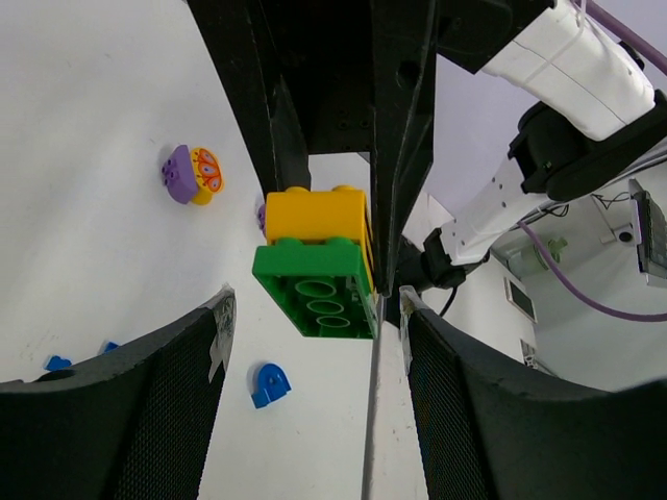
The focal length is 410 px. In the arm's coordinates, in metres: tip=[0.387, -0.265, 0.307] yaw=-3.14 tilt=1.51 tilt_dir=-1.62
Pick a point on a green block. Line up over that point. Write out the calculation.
Green block: at (318, 285)
Going straight down, the gripper lands at: (315, 300)
Offset right in the image ≈ -0.010 m
Offset up in the image ≈ -0.003 m
Image right, in the arm's axes = (cos(yaw), sin(yaw)) = (cos(-3.14), sin(-3.14)) = (-1.000, -0.002)
Image up, in the arm's axes = (-sin(yaw), cos(yaw)) = (0.002, -1.000)
Move = offset right * image right + offset up * image up = -0.010 * (-1.000, -0.002) + (-0.003) * (0.002, -1.000) = (0.010, 0.003) m
Target = tip + move = (0.387, -0.265) + (0.010, 0.003) = (0.397, -0.262) m
Distance to move = sqrt(0.010^2 + 0.003^2) = 0.010 m
Lined up to begin with (within 0.02 m)? 0.010 < 0.02, so yes
